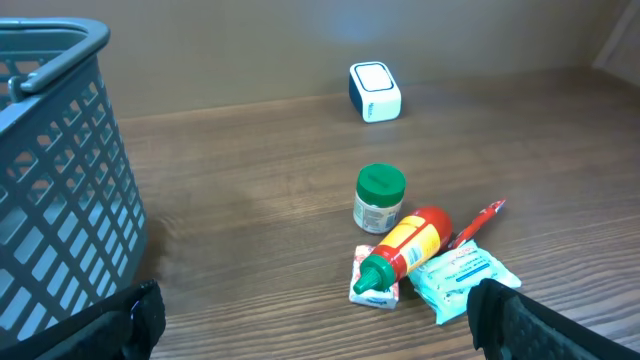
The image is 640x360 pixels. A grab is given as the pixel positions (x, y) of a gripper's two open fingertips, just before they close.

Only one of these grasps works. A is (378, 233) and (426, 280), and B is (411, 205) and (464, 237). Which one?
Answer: A

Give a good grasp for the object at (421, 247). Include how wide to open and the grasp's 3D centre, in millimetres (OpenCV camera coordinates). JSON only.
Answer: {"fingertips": [[380, 237], [430, 273]], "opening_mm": 76, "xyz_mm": [104, 92, 408]}

